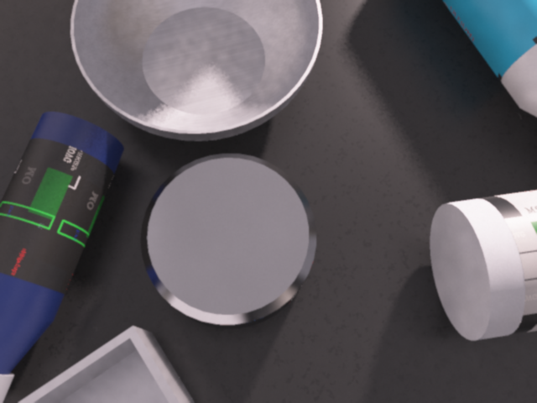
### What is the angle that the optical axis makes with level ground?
73 deg.

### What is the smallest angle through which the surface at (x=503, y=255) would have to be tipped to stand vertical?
89 deg.

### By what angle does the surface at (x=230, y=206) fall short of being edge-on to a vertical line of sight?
90 deg.

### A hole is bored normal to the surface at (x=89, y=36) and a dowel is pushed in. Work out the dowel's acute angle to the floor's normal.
65 deg.

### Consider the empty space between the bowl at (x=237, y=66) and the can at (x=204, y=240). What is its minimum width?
0.9 centimeters.

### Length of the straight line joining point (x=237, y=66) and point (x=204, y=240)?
11.9 centimeters.

